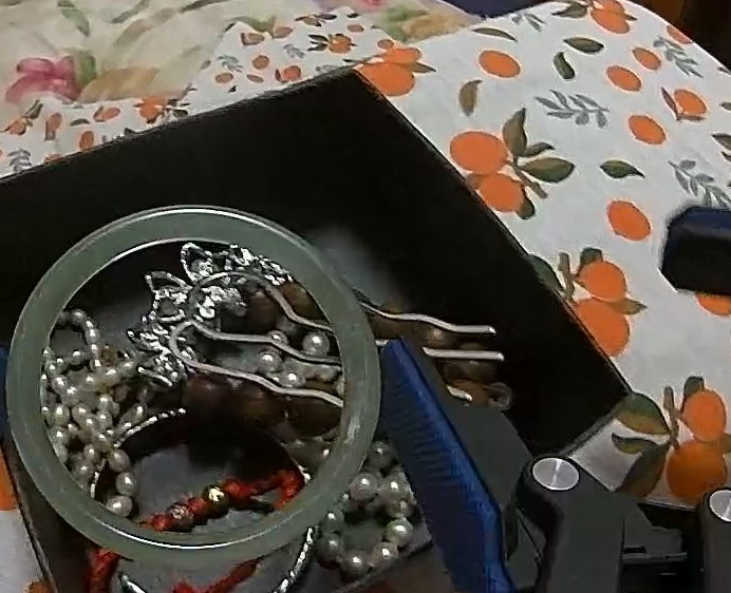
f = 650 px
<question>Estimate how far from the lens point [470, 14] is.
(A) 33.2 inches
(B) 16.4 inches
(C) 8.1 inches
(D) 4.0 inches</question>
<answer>A</answer>
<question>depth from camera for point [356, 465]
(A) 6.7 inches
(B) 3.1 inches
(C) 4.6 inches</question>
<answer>C</answer>
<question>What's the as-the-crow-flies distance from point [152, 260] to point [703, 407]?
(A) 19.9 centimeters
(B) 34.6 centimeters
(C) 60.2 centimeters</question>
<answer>A</answer>
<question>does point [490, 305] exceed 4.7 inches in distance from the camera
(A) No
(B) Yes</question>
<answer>B</answer>
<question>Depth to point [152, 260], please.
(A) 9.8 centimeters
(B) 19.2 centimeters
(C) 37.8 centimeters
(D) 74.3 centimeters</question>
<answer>B</answer>
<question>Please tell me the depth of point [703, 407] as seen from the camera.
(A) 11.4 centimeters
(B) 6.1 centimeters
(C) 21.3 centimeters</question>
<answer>C</answer>
